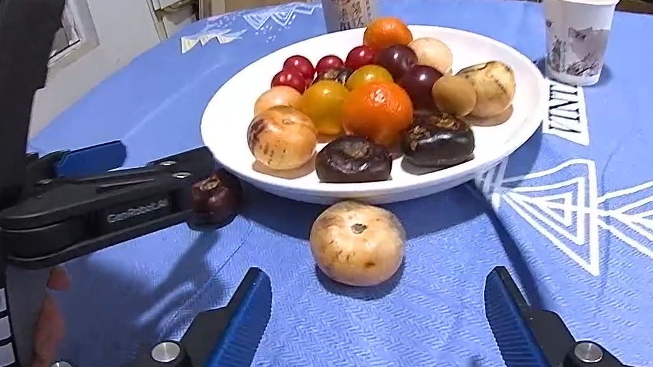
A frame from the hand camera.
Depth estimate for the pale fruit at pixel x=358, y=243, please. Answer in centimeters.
Approximately 17.5 cm.
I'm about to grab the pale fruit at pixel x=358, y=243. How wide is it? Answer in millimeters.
Approximately 44 mm.
